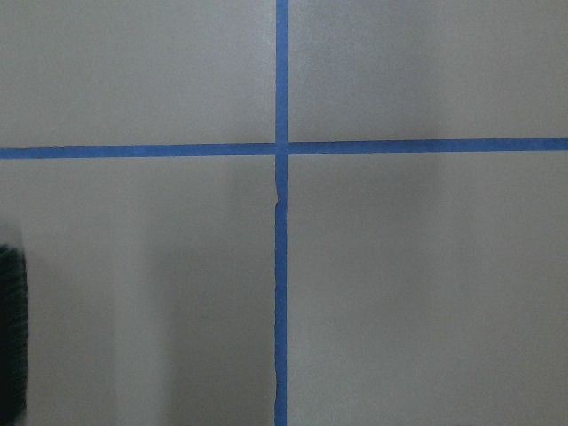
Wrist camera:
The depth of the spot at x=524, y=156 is 12.6 inches.
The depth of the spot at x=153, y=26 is 13.8 inches.
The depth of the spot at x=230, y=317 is 13.2 inches.
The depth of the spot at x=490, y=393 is 12.5 inches.
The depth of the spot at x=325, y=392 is 12.9 inches.
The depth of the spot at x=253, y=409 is 13.1 inches.
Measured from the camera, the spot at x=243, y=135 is 13.4 inches away.
